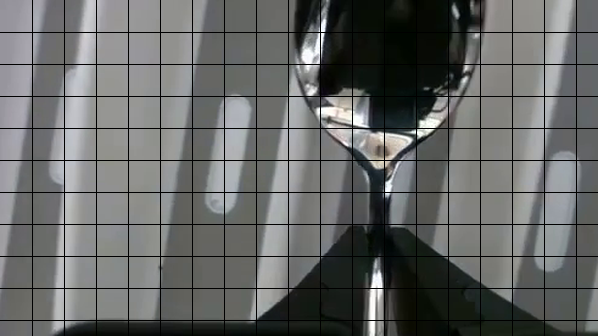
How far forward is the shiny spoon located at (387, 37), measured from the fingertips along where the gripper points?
about 1.1 centimeters

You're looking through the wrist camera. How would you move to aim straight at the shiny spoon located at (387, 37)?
right 0.2 centimeters; up 5.3 centimeters

